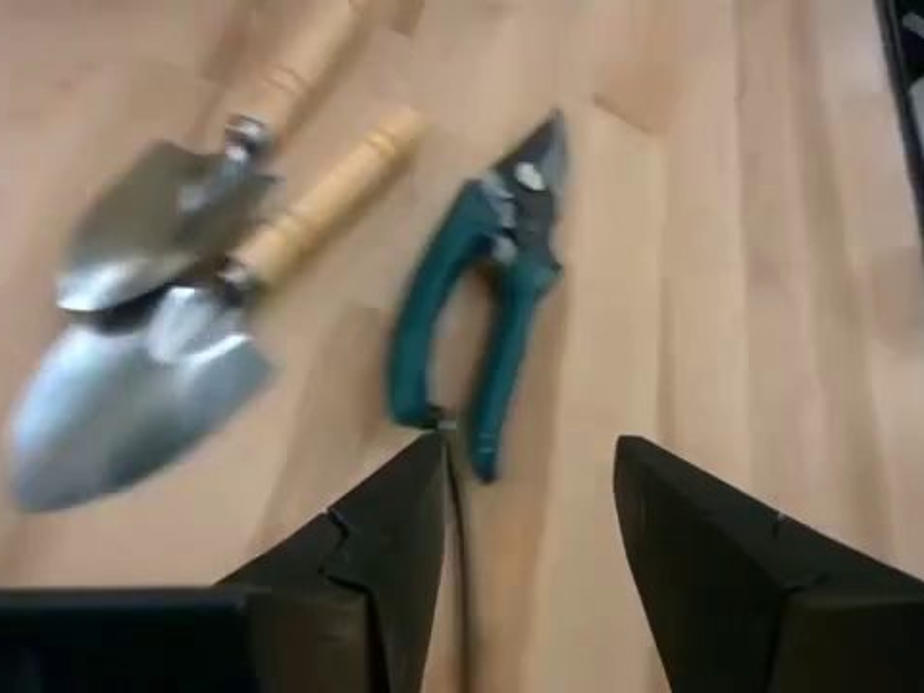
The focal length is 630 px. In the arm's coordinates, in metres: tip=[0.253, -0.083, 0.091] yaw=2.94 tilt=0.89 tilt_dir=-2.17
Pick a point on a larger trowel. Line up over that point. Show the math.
Larger trowel: at (147, 376)
Going straight down, the gripper lands at: (385, 536)
Offset right in the image ≈ -0.070 m
Offset up in the image ≈ 0.037 m
Image right, in the arm's axes = (cos(yaw), sin(yaw)) = (cos(2.94), sin(2.94)) = (-0.980, 0.200)
Image up, in the arm's axes = (-sin(yaw), cos(yaw)) = (-0.200, -0.980)
Move = offset right × image right + offset up × image up = -0.070 × (-0.980, 0.200) + 0.037 × (-0.200, -0.980) = (0.061, -0.050) m
Goal = tip + move = (0.253, -0.083) + (0.061, -0.050) = (0.314, -0.133) m
Length of the move = √(0.061² + (-0.050)²) = 0.079 m
Already lined up (within 0.02 m)? 0.079 ≥ 0.02, so no
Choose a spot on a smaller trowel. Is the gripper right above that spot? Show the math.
Smaller trowel: at (174, 183)
Going straight down, the gripper lands at: (385, 536)
Offset right in the image ≈ -0.075 m
Offset up in the image ≈ 0.097 m
Image right, in the arm's axes = (cos(yaw), sin(yaw)) = (cos(2.94), sin(2.94)) = (-0.980, 0.200)
Image up, in the arm's axes = (-sin(yaw), cos(yaw)) = (-0.200, -0.980)
Move = offset right × image right + offset up × image up = -0.075 × (-0.980, 0.200) + 0.097 × (-0.200, -0.980) = (0.054, -0.110) m
Goal = tip + move = (0.253, -0.083) + (0.054, -0.110) = (0.307, -0.193) m
Length of the move = √(0.054² + (-0.110)²) = 0.123 m
Lined up (within 0.02 m)? 0.123 ≥ 0.02, so no
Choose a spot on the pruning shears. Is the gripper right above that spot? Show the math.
Pruning shears: at (518, 312)
Going straight down, the gripper lands at: (385, 536)
Offset right in the image ≈ 0.037 m
Offset up in the image ≈ 0.073 m
Image right, in the arm's axes = (cos(yaw), sin(yaw)) = (cos(2.94), sin(2.94)) = (-0.980, 0.200)
Image up, in the arm's axes = (-sin(yaw), cos(yaw)) = (-0.200, -0.980)
Move = offset right × image right + offset up × image up = 0.037 × (-0.980, 0.200) + 0.073 × (-0.200, -0.980) = (-0.051, -0.064) m
Goal = tip + move = (0.253, -0.083) + (-0.051, -0.064) = (0.202, -0.147) m
Length of the move = √((-0.051)² + (-0.064)²) = 0.082 m
Lined up (within 0.02 m)? 0.082 ≥ 0.02, so no
